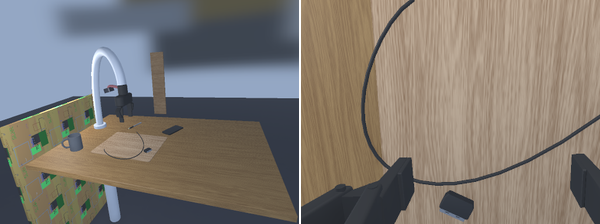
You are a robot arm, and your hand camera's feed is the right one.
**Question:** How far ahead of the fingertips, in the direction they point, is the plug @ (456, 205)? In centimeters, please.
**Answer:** 14.7 centimeters in the pointing direction.

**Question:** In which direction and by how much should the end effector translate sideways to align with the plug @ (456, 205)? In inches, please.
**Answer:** Maybe 1.6 inches to the left.

